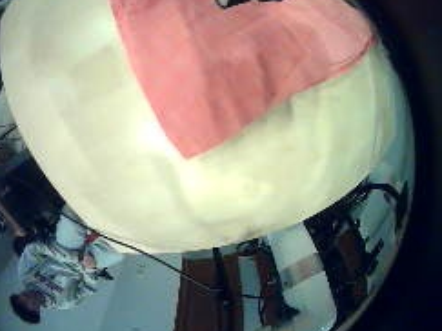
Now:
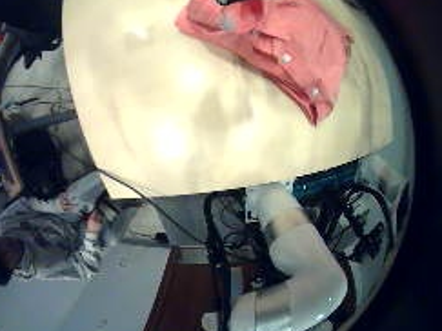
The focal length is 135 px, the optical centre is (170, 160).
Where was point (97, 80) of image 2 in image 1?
[53, 144]
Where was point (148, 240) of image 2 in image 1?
hidden
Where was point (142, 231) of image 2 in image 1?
hidden
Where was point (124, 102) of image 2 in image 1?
[99, 174]
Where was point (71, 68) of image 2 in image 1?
[20, 124]
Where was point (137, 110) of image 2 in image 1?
[120, 183]
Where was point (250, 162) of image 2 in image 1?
[270, 218]
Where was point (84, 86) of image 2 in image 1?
[42, 150]
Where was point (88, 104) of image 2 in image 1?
[55, 172]
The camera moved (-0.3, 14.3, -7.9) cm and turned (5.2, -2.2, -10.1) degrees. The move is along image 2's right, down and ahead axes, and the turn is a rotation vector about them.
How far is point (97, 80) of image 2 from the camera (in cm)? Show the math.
Match in image 1: (53, 144)
Lens distortion: too large to triangulate
Depth ≈ 26.1 cm
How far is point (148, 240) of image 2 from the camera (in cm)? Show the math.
Match in image 1: hidden, so can't triangulate
Depth ≈ 160.1 cm
